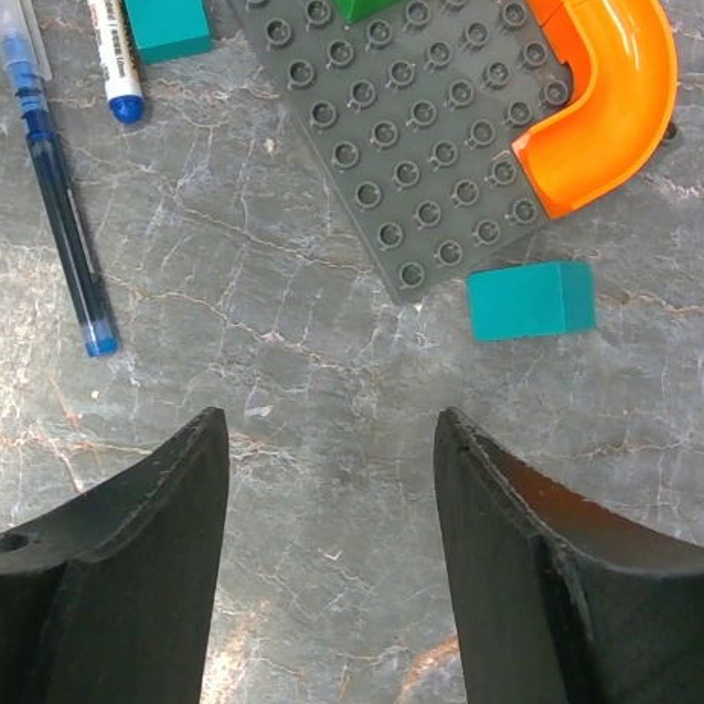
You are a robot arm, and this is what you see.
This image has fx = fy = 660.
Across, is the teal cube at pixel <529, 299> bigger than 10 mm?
yes
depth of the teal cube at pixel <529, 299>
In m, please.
around 0.230 m
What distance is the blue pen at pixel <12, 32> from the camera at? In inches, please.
around 8.6 in
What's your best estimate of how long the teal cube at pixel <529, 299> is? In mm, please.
around 46 mm
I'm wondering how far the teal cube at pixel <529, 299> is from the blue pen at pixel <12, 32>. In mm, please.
around 198 mm
